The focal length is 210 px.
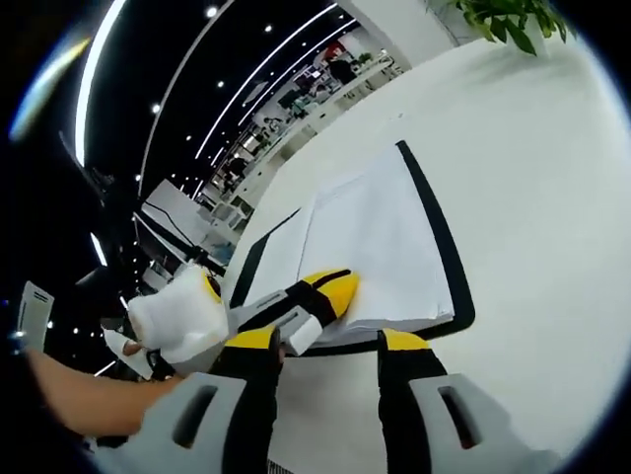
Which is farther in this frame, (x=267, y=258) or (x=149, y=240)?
(x=149, y=240)

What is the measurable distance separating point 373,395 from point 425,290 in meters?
0.092

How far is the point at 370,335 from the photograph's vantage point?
15.7cm

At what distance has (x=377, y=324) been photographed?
0.491 feet

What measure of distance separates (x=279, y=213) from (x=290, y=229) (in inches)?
6.74

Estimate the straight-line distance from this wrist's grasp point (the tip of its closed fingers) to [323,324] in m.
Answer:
0.036

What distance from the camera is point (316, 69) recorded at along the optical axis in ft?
11.827

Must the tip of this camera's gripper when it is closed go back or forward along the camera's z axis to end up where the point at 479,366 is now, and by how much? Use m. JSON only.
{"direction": "back", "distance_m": 0.038}

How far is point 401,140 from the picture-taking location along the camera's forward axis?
32.0 centimetres

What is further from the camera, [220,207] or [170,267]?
[220,207]

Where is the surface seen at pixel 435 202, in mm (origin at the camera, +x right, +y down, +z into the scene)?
(117, -42, 195)

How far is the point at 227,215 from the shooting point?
3211 millimetres

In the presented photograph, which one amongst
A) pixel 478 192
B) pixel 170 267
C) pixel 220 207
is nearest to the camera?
pixel 478 192

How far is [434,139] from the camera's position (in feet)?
0.841

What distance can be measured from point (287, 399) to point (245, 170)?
4860 mm

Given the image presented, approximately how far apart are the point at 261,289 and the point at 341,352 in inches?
9.09

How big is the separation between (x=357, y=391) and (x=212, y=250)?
4620mm

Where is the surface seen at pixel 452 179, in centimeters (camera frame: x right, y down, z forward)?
(14.4, -7.1, 19.4)

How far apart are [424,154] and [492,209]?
0.497 ft

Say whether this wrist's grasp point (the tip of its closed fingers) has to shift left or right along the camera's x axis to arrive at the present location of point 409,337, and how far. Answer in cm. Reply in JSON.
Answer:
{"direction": "right", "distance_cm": 4.0}

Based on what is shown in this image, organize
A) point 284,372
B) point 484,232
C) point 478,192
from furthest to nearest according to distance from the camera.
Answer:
point 284,372 > point 478,192 > point 484,232

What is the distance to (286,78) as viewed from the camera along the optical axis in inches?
187.33

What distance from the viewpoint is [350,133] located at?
0.572 m

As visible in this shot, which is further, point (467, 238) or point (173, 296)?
point (467, 238)

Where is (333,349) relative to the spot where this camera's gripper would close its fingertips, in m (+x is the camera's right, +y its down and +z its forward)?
(0.006, 0.041, 0.059)

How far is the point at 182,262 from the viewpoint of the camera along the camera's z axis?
1.698 feet

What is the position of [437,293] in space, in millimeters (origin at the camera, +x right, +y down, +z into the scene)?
(81, 36, 130)
